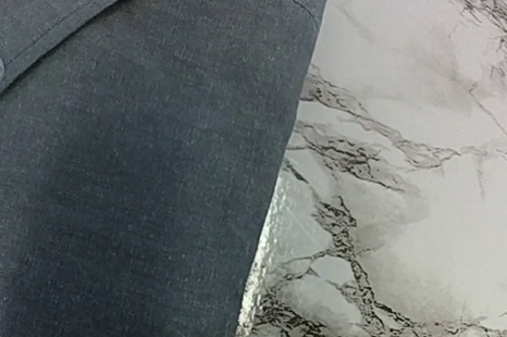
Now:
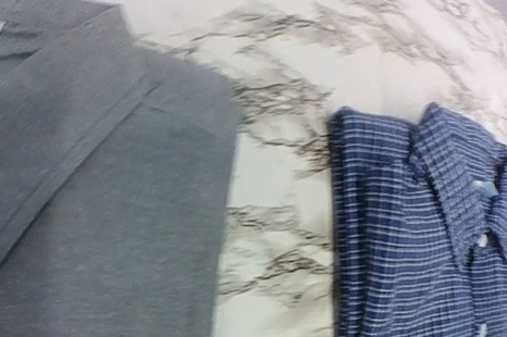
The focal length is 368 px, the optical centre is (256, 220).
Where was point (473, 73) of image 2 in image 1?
out of view
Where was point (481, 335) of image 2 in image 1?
out of view
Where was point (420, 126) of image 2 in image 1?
out of view
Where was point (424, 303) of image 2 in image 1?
out of view
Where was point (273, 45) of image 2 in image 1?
out of view
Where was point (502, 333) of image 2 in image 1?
out of view
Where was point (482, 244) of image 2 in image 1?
out of view
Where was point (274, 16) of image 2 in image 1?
out of view
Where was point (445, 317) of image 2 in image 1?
out of view
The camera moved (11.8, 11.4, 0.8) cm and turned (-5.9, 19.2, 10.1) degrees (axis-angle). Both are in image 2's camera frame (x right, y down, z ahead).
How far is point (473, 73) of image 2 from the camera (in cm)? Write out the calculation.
Same point in image 1: out of view, so can't triangulate
Depth: about 35.4 cm
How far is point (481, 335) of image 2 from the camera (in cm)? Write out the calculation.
Same point in image 1: out of view, so can't triangulate
Depth: about 25.4 cm
